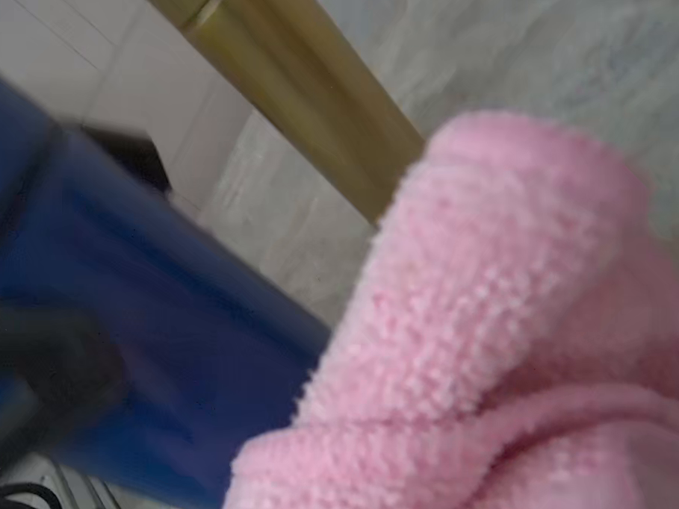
Checking the point at (374, 60) against the blue thermos at pixel (1, 242), the one with less depth is the blue thermos at pixel (1, 242).
Of the two, the point at (174, 330) and the gold thermos at pixel (287, 55), the farther is the gold thermos at pixel (287, 55).
For the point at (273, 39) versus the point at (417, 24), the deeper object is the point at (417, 24).
Along the camera's viewing axis, the point at (163, 99) is 730 millimeters out.
Of the point at (503, 466) and the point at (70, 201), the one in front from the camera's view is the point at (503, 466).
The straight-line distance between the blue thermos at pixel (1, 242) and the gold thermos at pixel (287, 55) is 252 millimeters.
